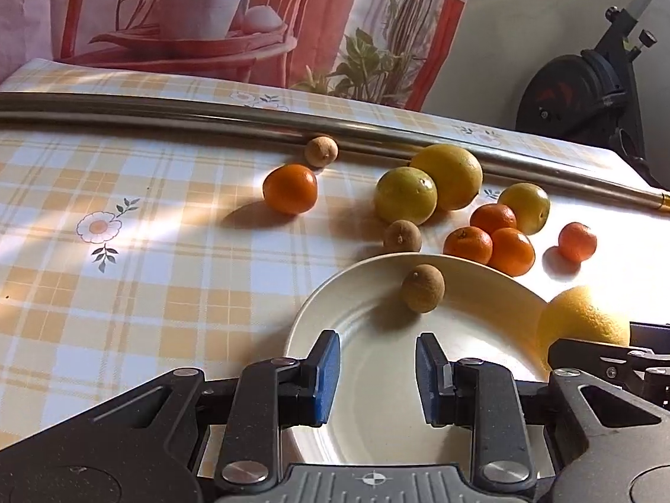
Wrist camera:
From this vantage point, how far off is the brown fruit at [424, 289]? 253 millimetres
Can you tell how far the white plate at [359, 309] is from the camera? 245 millimetres
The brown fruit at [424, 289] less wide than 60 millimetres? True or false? true
